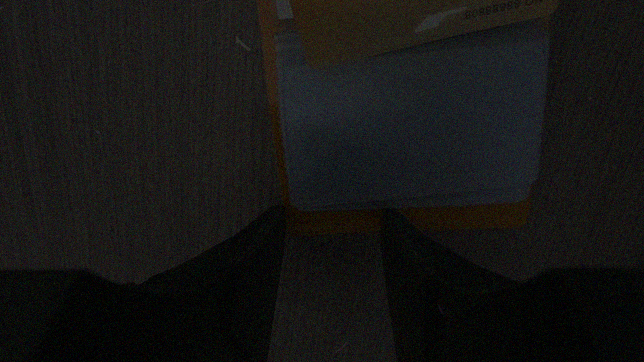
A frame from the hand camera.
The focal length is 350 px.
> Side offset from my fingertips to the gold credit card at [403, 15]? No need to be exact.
Right 1 inch
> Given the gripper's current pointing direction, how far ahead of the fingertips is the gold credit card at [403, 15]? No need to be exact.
1 inch
